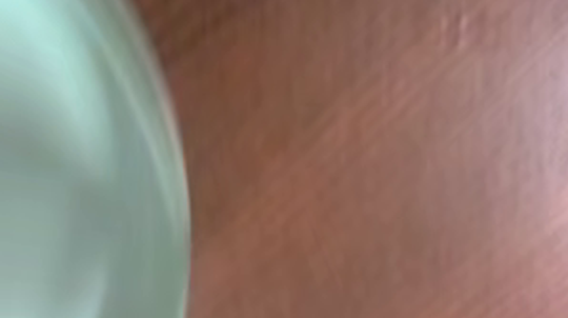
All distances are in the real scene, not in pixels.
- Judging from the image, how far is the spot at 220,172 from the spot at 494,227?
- about 0.059 metres
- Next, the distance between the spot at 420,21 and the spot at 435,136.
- about 0.024 metres
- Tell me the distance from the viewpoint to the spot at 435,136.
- about 0.135 metres
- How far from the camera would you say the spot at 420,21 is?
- about 0.128 metres
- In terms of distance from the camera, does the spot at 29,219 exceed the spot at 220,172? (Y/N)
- N
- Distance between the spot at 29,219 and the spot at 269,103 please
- about 0.055 metres
